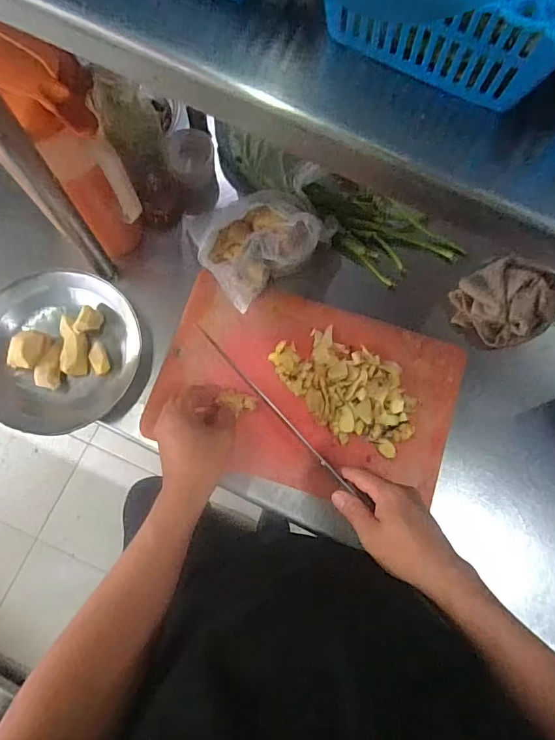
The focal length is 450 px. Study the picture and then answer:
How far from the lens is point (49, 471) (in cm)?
127.5

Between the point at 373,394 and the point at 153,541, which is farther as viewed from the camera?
the point at 373,394

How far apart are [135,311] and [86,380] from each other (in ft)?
0.34

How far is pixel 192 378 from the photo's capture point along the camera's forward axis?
1.823ft

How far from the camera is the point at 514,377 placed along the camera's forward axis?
0.56m

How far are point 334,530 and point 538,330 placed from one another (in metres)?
0.36

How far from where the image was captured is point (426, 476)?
0.52m

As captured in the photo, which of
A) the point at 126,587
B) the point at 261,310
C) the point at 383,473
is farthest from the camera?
the point at 261,310

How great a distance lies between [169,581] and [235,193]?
0.50 meters

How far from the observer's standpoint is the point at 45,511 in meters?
1.24

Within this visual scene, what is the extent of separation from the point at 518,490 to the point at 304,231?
0.41m

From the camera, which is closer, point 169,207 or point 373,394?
point 373,394

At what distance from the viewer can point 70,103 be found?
38.8 centimetres

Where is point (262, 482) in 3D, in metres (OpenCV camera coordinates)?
(-0.018, 0.134, 0.526)

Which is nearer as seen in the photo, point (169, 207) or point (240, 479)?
point (240, 479)

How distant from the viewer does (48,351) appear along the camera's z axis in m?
0.55

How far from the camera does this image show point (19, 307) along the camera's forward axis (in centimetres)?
55.1

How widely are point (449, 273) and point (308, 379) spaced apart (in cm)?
23.4

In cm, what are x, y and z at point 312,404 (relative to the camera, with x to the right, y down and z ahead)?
(4.4, 4.3, 54.7)

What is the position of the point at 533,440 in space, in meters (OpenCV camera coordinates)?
(0.319, 0.088, 0.544)

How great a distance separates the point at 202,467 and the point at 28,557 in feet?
3.50

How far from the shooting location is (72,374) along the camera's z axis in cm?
54.5

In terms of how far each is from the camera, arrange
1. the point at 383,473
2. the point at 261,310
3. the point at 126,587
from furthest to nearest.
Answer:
the point at 261,310 → the point at 383,473 → the point at 126,587
